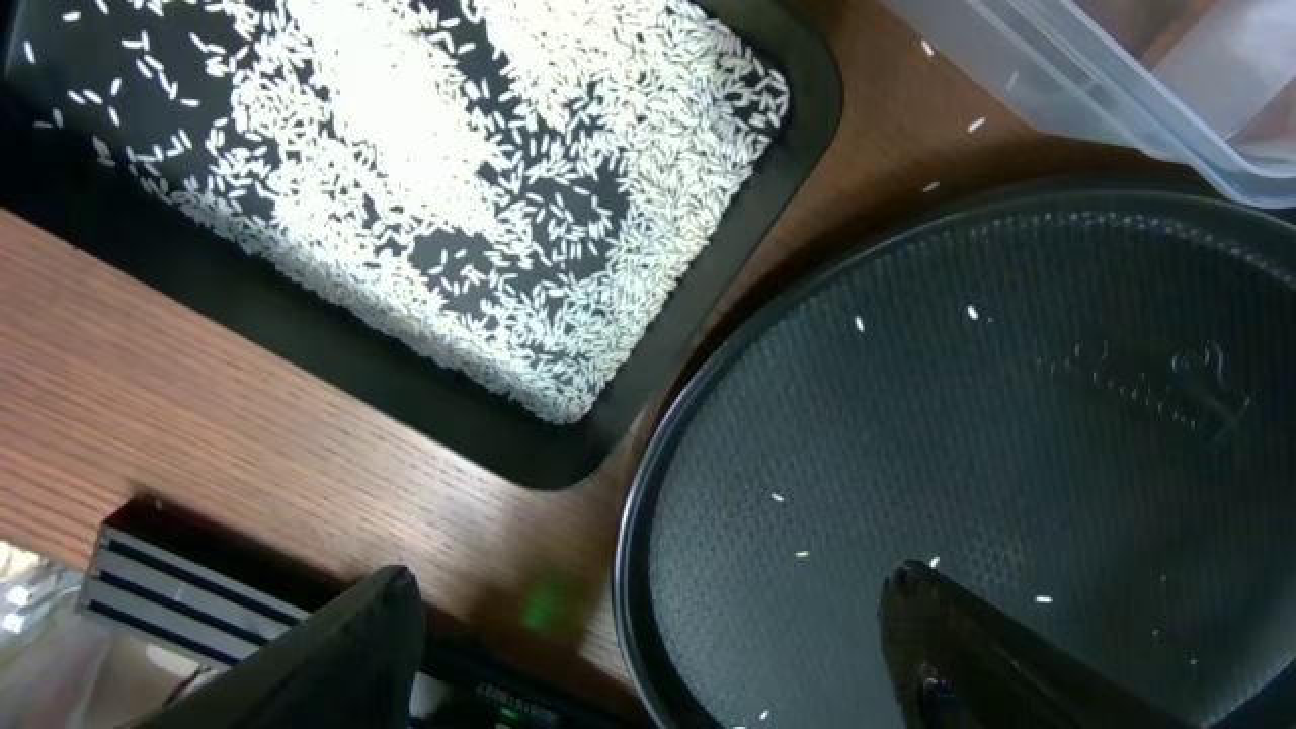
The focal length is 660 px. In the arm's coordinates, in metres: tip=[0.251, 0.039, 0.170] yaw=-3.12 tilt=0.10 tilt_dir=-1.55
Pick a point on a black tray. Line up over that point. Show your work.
Black tray: pixel (77, 199)
Going straight down, the gripper lands at: (651, 293)
Offset right in the picture ≈ -0.211 m
Offset up in the picture ≈ 0.037 m
Picture right, in the arm's axes = (cos(yaw), sin(yaw)) = (cos(-3.12), sin(-3.12)) = (-1.000, -0.022)
Picture up, in the arm's axes = (-sin(yaw), cos(yaw)) = (0.022, -1.000)
Move = offset right × picture right + offset up × picture up = -0.211 × (-1.000, -0.022) + 0.037 × (0.022, -1.000) = (0.212, -0.032) m
Goal = tip + move = (0.251, 0.039) + (0.212, -0.032) = (0.463, 0.007) m
Length of the move = √(0.212² + (-0.032)²) = 0.214 m
Lined up to begin with (within 0.02 m)? 0.214 ≥ 0.02, so no
